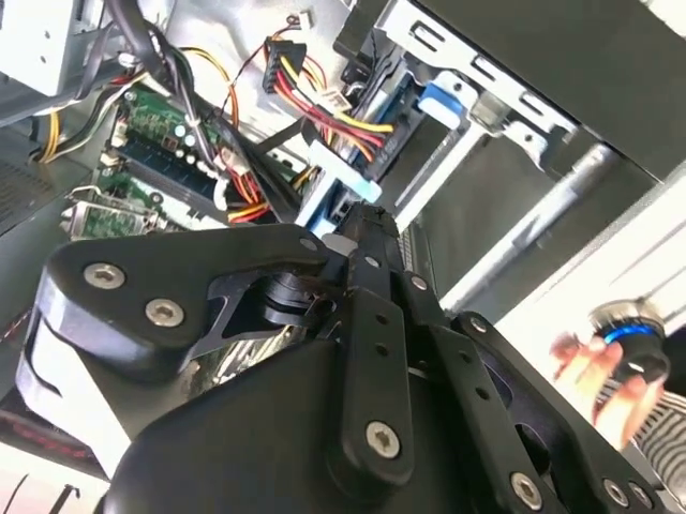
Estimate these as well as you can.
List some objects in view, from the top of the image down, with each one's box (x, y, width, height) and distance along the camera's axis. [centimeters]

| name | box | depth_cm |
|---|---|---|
| black power connector | [263, 39, 44, 55] | 17.9 |
| multicolored wire bundle | [181, 47, 88, 176] | 29.9 |
| multicolored wire bundle | [275, 57, 118, 105] | 17.5 |
| green circuit board | [126, 88, 93, 64] | 32.1 |
| multicolored wire bundle | [32, 111, 28, 53] | 33.0 |
| green circuit board | [95, 171, 66, 41] | 35.7 |
| green circuit board | [81, 208, 63, 31] | 38.1 |

